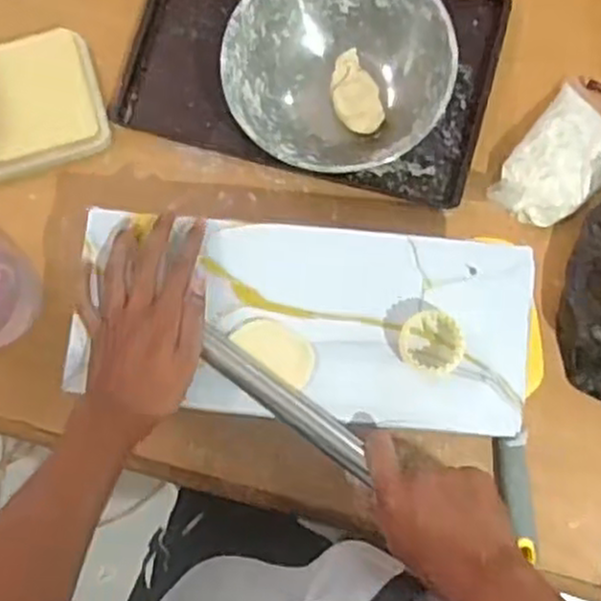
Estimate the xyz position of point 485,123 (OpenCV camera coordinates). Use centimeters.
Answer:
(19.4, -18.6, 79.9)

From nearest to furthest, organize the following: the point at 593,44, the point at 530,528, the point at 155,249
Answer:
the point at 155,249 < the point at 530,528 < the point at 593,44

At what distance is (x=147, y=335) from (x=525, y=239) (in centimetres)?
40.4

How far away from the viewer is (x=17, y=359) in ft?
2.63

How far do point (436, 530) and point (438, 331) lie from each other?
6.39 inches

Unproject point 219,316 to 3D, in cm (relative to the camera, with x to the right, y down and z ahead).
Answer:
(-6.6, 1.3, 62.8)

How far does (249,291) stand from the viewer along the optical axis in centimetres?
63.9

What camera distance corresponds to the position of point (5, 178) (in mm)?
822

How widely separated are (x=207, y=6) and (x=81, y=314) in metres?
0.38

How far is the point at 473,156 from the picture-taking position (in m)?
0.79

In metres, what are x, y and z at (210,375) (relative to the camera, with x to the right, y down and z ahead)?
(-0.073, 0.060, 0.620)

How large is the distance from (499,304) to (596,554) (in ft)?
0.93

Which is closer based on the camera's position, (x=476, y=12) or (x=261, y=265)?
(x=261, y=265)

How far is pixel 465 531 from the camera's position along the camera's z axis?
20.92 inches

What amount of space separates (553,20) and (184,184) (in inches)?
16.79

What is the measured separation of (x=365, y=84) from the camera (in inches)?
30.50

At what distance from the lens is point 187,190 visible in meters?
0.78

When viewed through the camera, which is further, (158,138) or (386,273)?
(158,138)

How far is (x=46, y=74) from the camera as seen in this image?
79.2cm

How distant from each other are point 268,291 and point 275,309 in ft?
0.07

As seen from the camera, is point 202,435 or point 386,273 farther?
point 202,435

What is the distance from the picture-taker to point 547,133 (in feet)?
2.47

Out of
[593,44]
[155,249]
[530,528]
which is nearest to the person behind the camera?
[155,249]
